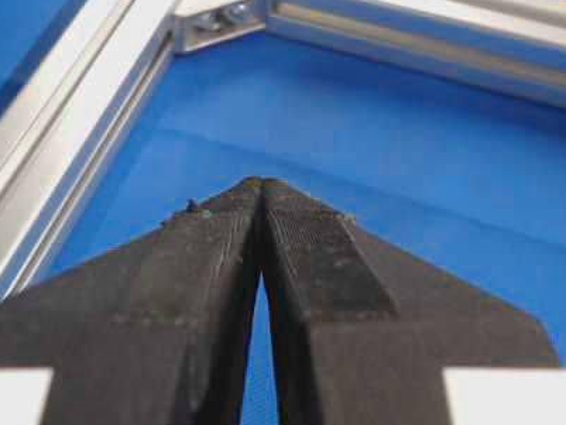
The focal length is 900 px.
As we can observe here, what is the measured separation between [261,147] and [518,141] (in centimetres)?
9.2

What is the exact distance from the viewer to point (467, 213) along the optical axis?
299 millimetres

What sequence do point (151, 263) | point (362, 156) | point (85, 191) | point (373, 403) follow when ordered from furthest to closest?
point (362, 156) > point (85, 191) > point (151, 263) > point (373, 403)

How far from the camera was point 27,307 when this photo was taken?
0.270ft

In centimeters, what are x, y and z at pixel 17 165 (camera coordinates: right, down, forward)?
(-7.8, -1.4, 26.0)

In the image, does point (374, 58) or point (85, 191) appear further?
point (374, 58)

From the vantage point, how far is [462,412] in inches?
2.65

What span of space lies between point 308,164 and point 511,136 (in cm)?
7.6

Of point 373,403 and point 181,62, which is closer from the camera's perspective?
point 373,403

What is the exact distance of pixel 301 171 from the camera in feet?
0.991

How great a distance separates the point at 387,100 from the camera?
32.7cm

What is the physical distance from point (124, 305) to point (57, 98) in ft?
0.678

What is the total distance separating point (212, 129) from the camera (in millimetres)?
309

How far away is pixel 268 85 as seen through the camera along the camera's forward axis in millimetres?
326

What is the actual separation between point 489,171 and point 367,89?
54mm

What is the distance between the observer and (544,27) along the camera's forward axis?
12.47 inches

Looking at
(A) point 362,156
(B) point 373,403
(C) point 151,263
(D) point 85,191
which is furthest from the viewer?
(A) point 362,156

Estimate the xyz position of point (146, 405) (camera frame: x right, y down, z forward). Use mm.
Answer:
(-10, 14, 67)

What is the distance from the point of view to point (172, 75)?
323mm

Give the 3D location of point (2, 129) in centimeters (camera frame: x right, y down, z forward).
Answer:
(-8.4, -2.5, 26.5)

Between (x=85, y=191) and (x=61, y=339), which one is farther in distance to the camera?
(x=85, y=191)

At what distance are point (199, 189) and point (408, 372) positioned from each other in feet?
0.738
